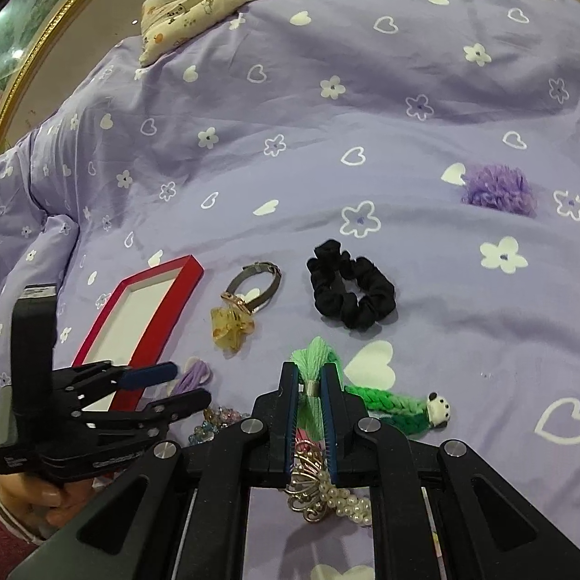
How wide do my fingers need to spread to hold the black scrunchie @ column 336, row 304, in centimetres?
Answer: Close to 5.4 cm.
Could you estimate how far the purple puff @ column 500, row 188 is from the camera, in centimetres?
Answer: Roughly 20.3 cm.
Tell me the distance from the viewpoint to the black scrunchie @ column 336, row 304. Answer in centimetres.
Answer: 20.6 cm, roughly.
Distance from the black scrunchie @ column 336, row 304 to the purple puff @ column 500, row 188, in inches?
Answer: Close to 7.5 in.
